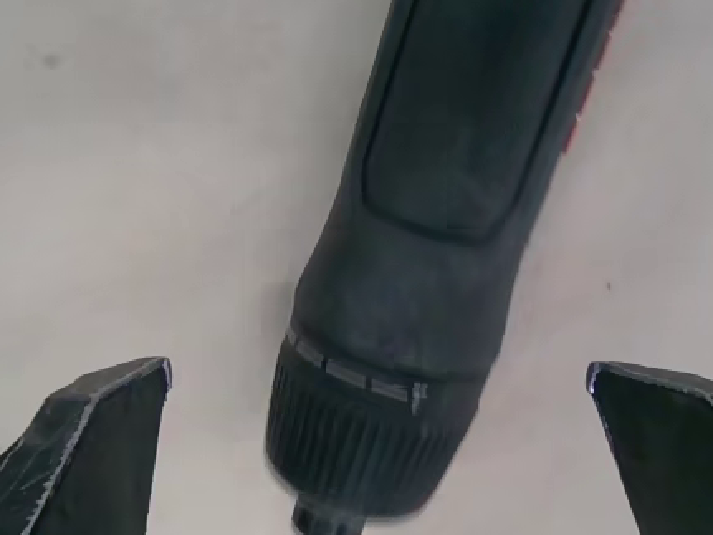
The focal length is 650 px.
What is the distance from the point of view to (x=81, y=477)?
68 millimetres

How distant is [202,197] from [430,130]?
0.050 meters

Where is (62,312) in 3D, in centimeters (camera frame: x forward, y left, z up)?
(13.4, 6.1, -0.9)

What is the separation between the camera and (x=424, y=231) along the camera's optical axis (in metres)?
0.103

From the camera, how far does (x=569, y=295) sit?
129 mm

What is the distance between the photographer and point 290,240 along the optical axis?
131 mm

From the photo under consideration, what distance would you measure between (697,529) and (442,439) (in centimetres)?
4.3

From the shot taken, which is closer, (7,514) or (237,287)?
(7,514)

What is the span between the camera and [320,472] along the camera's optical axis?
0.110m

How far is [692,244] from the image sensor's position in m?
0.131

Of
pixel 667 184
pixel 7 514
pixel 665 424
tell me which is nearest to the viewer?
pixel 7 514

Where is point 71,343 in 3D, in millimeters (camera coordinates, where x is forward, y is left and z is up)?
(136, 60, -16)

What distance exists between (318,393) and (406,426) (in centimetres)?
1.6

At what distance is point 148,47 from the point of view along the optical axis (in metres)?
0.120

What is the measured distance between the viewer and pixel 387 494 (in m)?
0.113

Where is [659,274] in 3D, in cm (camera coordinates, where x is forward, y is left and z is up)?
(13.2, -6.1, -0.1)

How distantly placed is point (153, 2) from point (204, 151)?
27 mm

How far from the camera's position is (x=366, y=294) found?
10.4 centimetres

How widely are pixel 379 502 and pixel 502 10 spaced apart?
83 mm

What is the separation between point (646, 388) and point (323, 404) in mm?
49

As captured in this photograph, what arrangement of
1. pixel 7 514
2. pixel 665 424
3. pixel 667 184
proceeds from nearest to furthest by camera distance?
1. pixel 7 514
2. pixel 665 424
3. pixel 667 184

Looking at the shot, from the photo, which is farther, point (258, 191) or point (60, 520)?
point (258, 191)
